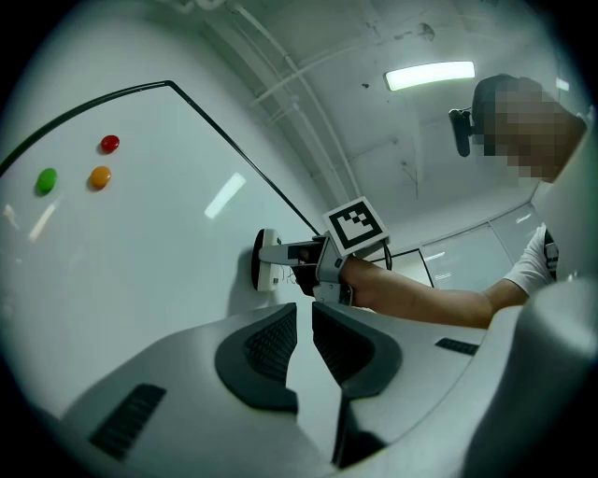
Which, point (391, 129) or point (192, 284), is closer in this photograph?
point (192, 284)

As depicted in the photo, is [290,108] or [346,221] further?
[290,108]

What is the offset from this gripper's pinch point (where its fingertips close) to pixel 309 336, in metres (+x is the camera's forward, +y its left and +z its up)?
(0.190, -0.019, -0.191)

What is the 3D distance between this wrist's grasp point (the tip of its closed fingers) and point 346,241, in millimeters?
90

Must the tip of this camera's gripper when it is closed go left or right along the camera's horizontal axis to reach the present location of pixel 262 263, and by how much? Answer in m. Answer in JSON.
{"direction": "left", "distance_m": 0.068}

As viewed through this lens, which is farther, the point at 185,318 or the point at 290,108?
the point at 290,108

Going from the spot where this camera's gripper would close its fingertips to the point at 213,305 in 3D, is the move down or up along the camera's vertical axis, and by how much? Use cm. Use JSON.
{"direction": "down", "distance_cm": 4.1}

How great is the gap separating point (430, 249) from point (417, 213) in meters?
0.65

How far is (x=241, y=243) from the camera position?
0.784 ft

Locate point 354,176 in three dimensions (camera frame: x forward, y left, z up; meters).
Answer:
(2.069, -0.888, 0.943)

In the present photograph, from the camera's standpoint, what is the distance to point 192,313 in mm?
137

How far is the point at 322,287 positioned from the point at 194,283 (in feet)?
0.56

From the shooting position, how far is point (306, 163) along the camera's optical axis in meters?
1.92

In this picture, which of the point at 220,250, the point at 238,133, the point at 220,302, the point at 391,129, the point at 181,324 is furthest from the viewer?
the point at 391,129

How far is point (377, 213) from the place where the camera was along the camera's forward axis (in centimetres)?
221.5

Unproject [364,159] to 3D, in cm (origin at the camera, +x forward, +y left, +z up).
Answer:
(182.0, -97.1, 113.3)

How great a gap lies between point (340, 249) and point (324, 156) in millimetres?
1646

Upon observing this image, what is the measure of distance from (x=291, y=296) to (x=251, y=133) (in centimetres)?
123.4

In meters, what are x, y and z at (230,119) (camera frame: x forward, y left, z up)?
(0.778, 0.488, 0.837)

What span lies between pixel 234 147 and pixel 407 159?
8.216 feet

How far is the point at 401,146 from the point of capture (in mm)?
1568

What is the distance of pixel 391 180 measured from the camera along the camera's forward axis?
2.04 metres

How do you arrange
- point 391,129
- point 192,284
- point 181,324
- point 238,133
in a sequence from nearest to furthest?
point 181,324 < point 192,284 < point 238,133 < point 391,129

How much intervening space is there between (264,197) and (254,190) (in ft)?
0.11

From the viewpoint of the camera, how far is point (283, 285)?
292 millimetres

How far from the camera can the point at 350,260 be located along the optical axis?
7.17 inches

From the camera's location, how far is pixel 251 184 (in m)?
0.31
